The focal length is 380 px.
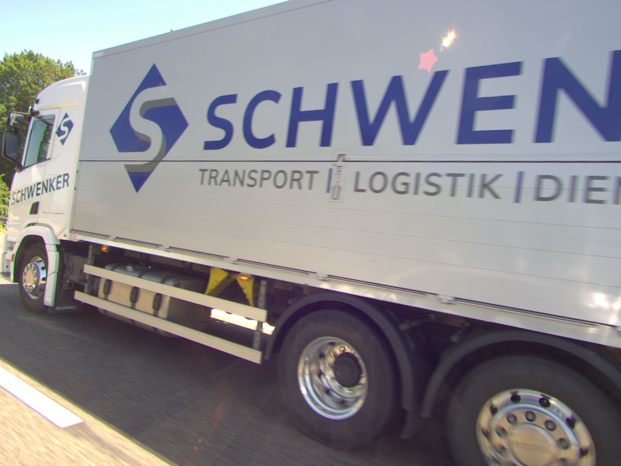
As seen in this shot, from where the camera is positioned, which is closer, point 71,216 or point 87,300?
point 87,300

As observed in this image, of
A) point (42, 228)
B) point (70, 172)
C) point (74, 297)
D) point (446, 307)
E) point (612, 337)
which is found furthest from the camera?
point (42, 228)

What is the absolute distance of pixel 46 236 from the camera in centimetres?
541

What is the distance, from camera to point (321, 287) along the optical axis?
2.98 metres

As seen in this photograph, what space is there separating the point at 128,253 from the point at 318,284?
8.21 feet

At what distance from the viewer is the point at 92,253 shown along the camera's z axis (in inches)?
186

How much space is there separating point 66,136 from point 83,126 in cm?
27

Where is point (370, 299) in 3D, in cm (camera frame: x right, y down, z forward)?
(43, 46, 275)

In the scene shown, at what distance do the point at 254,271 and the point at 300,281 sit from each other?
50 cm

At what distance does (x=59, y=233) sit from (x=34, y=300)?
2.12m

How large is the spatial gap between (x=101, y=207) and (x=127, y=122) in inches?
40.3

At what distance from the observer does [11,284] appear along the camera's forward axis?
764cm

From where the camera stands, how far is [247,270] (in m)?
3.40

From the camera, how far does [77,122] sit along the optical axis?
5238 mm

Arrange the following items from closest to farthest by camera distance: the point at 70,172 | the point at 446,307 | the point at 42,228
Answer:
1. the point at 446,307
2. the point at 70,172
3. the point at 42,228

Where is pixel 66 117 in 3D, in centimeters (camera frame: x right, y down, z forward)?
(-354, -161, 566)

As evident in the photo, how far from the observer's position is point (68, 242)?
499cm

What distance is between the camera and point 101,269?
15.3 feet

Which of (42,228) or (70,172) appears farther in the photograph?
(42,228)

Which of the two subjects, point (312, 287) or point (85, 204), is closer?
point (312, 287)

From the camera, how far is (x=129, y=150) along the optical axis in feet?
14.6

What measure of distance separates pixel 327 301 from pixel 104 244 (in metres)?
3.10

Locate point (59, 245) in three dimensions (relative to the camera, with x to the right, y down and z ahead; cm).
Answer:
(-332, 17, 510)
